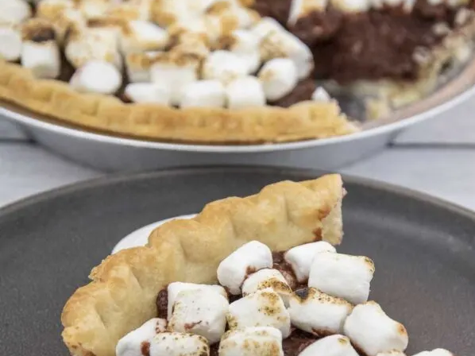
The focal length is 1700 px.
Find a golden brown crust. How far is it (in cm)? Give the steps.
Pixel: (191, 261)
Edges: (64, 334), (340, 177)
Size in the image = sqrt((340 - 64)^2 + (334 - 177)^2) = 318 px
Physical size: about 8.4 cm
Distance from the camera = focal length * physical size / size in the image = 1700 * 8.4 / 318 = 44.9 cm
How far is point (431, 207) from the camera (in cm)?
50.2
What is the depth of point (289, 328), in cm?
41.6
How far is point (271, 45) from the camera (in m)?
0.567
